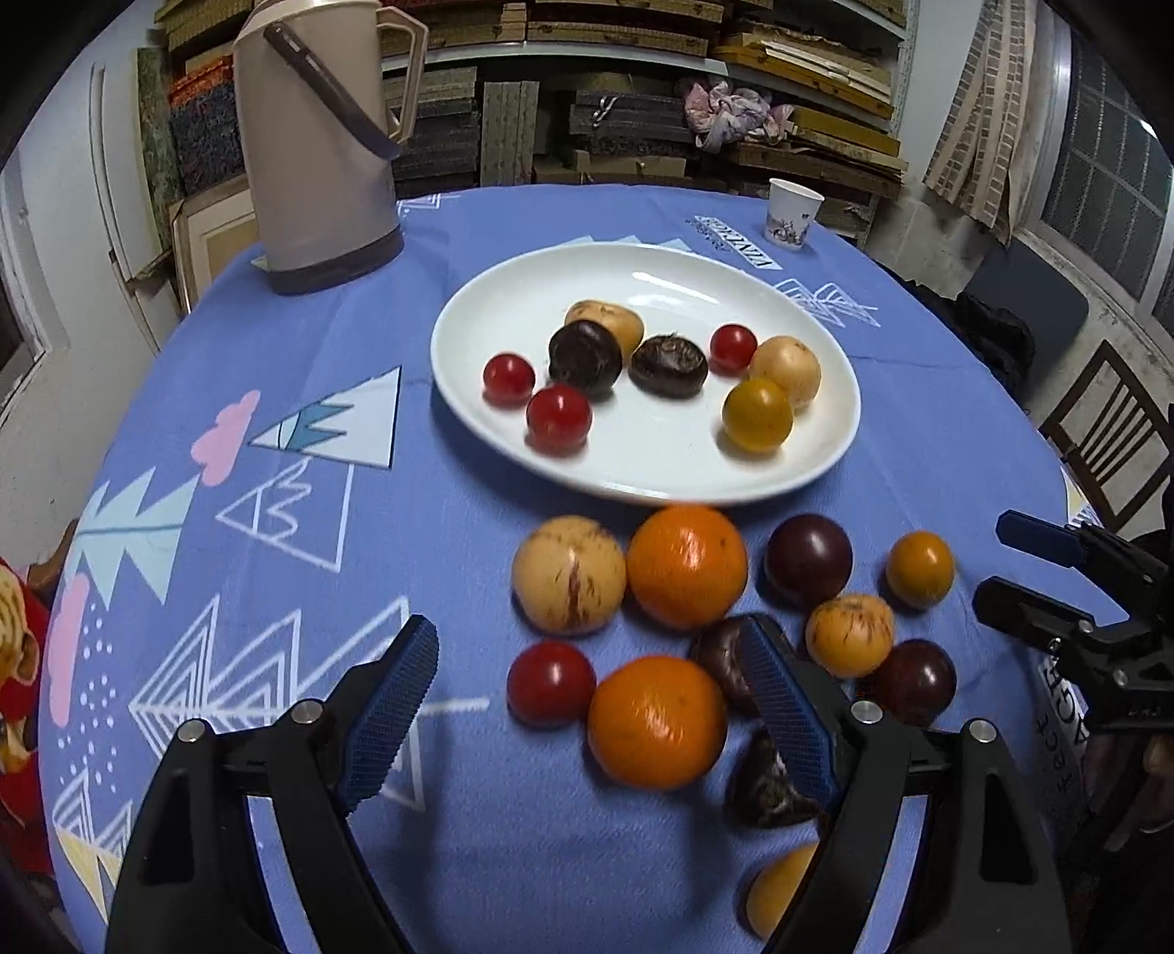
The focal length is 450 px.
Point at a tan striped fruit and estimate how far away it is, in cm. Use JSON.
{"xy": [569, 573], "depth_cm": 15.4}
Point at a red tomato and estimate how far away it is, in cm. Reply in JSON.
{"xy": [551, 683], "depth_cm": 13.8}
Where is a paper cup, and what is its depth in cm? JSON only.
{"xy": [791, 213], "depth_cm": 43.3}
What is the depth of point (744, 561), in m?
0.162
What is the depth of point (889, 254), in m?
1.311
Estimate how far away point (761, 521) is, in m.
0.213
